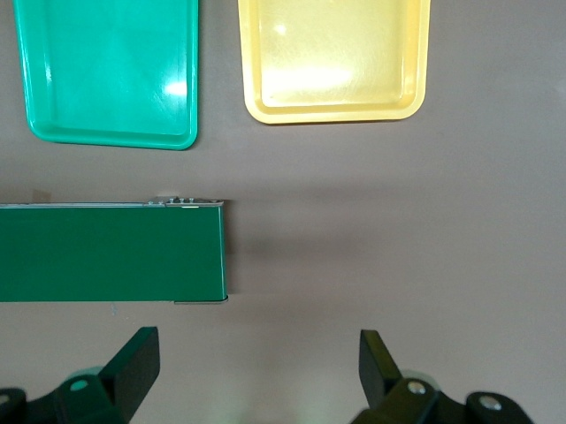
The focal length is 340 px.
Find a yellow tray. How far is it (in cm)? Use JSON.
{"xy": [336, 57], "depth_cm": 51.0}
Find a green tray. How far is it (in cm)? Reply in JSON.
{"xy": [110, 71], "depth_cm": 51.3}
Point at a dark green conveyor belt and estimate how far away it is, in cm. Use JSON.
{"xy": [110, 252], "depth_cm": 50.7}
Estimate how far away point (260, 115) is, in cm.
51.3
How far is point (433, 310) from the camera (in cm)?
61.0
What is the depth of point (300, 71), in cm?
51.4
